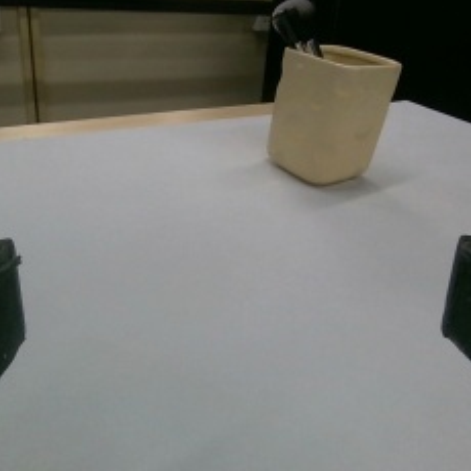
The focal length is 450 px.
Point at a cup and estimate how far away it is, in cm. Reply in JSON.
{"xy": [334, 93], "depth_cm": 35.8}
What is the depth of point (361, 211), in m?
0.38
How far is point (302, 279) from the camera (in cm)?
28.7
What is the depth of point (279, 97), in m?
0.41
